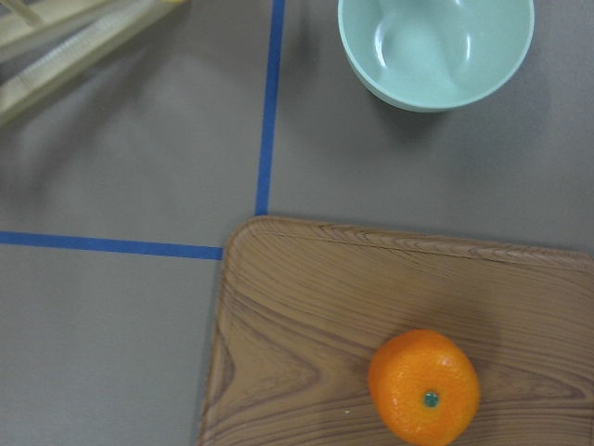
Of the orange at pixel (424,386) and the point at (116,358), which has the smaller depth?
orange at pixel (424,386)

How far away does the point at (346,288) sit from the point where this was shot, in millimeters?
325

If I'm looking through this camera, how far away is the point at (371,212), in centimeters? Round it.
34

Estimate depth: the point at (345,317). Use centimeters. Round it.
32

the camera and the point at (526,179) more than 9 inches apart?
yes

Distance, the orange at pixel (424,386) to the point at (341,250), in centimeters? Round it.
11

